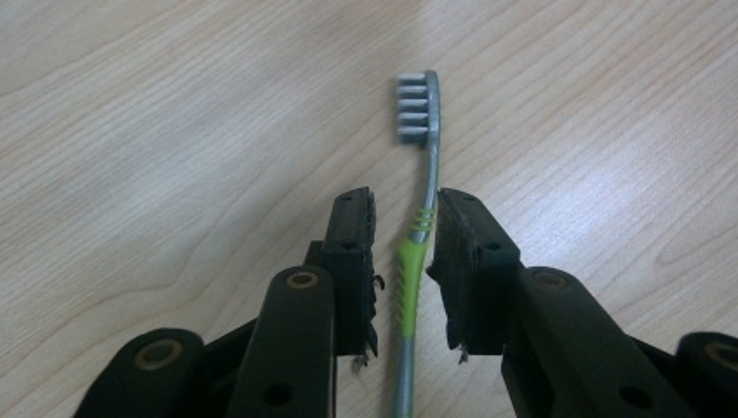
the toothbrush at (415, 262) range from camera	0.147m
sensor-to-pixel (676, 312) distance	0.158m
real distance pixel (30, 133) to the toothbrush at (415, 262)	0.167m
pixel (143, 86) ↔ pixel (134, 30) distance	0.024m
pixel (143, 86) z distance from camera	0.157m
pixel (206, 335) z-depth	0.154m
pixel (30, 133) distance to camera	0.156m
